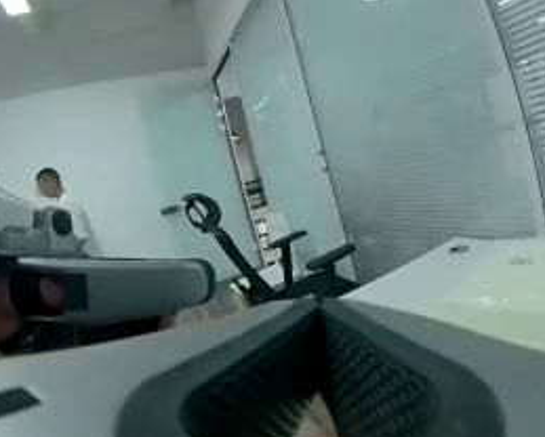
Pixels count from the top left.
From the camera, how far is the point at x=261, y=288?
Around 1.358 meters.
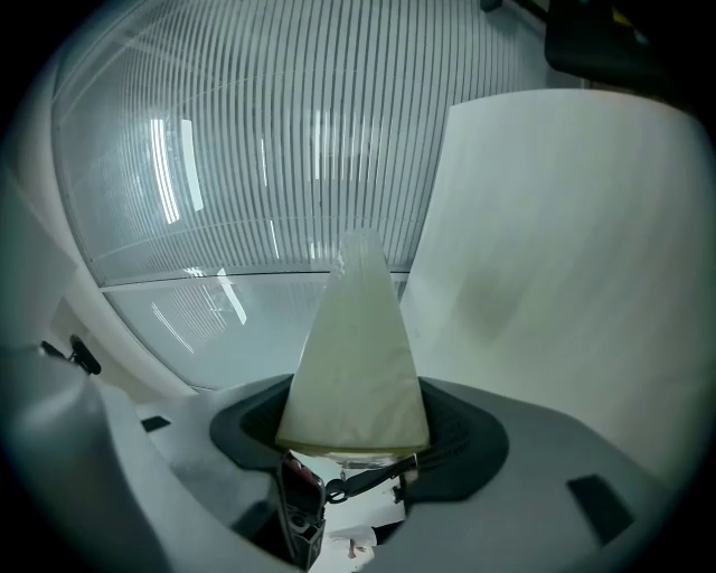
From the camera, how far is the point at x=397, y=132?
Around 0.285 meters.
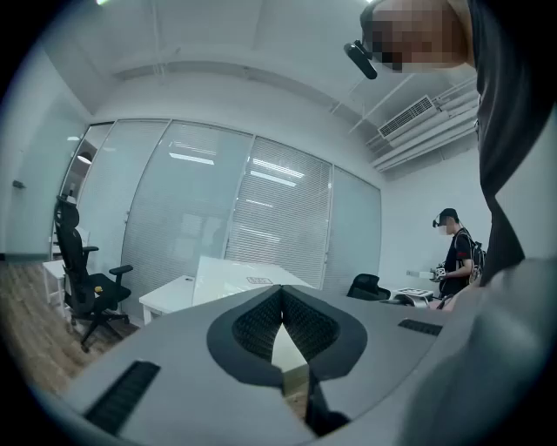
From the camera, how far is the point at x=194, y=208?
Around 1.066 meters.
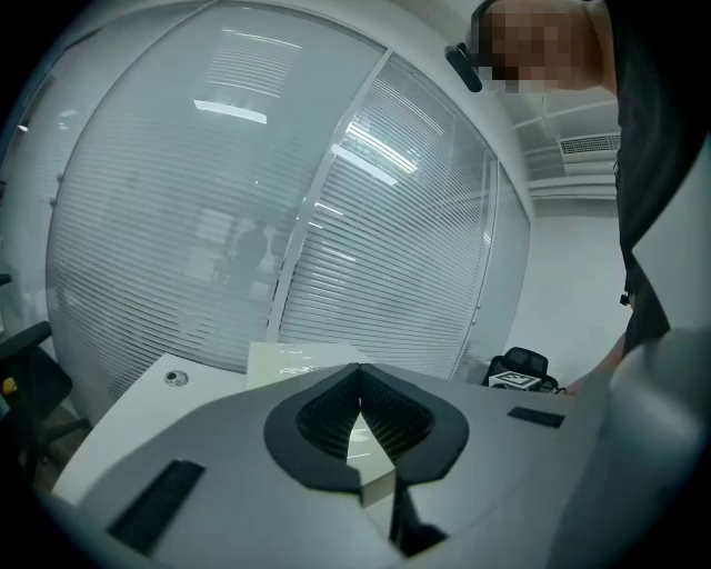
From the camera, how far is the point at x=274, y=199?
Around 0.404 meters.
